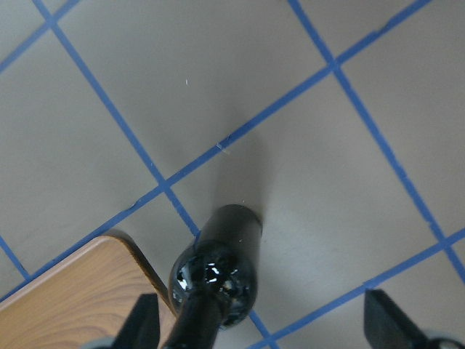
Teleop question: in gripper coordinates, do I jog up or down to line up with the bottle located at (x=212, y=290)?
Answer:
Move down.
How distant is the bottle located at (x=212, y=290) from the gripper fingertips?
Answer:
That's about 3.5 inches.
